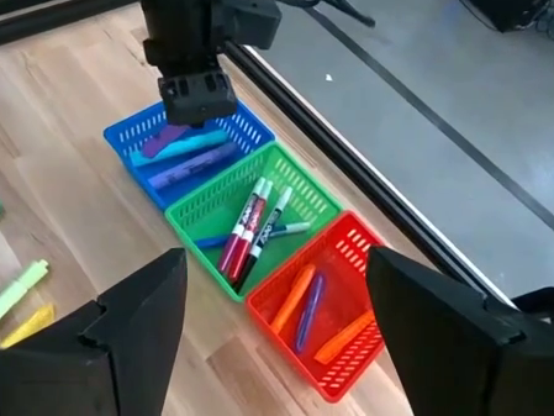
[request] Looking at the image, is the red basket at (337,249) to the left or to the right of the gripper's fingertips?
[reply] Right.
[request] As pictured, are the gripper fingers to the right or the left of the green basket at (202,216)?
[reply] Right.
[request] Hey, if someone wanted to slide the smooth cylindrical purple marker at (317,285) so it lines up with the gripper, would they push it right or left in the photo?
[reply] Left.
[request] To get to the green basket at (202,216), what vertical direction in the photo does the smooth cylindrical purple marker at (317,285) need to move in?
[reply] Up.
